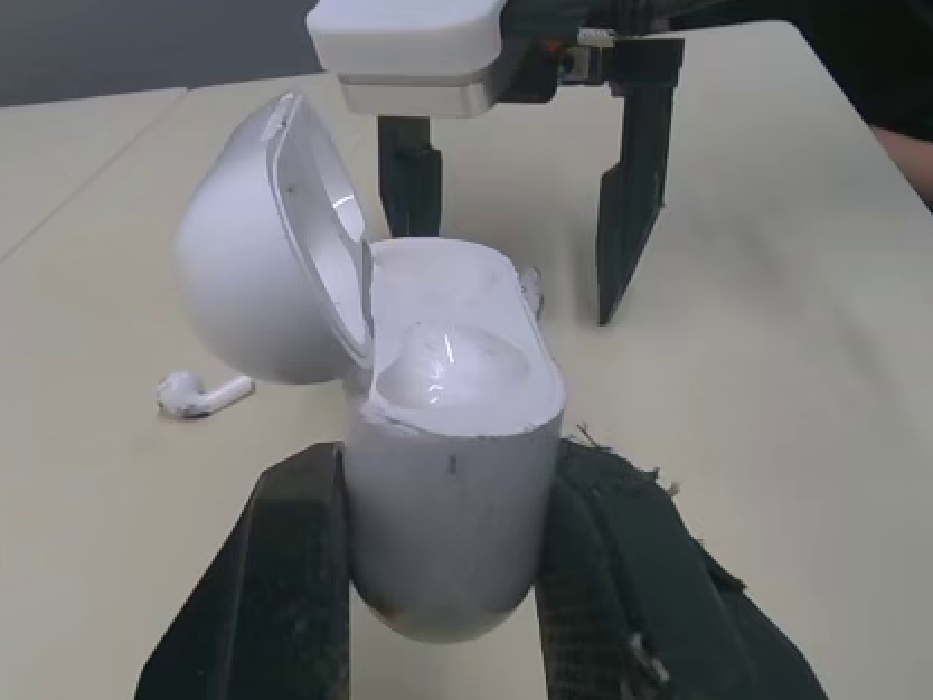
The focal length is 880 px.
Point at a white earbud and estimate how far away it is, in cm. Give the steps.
Location: (180, 392)
Edges: (157, 395), (244, 395)
Apparent size = 244 - 157 = 87 px
Physical size ~ 2.7 cm
Depth = focal length * physical size / apparent size = 880 * 2.7 / 87 = 27.3 cm
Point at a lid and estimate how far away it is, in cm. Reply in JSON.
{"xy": [274, 258], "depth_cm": 7.5}
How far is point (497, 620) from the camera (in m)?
0.089
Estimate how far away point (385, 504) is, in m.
0.080
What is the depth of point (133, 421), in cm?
27.9
